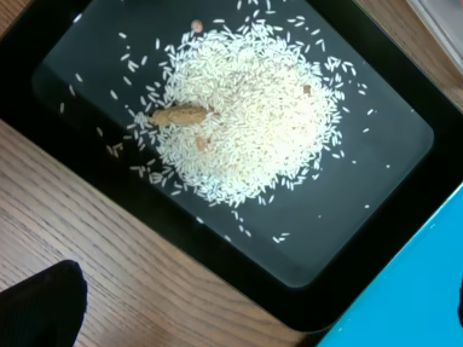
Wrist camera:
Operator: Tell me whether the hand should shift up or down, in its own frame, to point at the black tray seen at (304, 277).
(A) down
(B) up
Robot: (A) down
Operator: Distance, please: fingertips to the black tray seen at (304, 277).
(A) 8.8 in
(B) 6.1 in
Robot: (A) 8.8 in
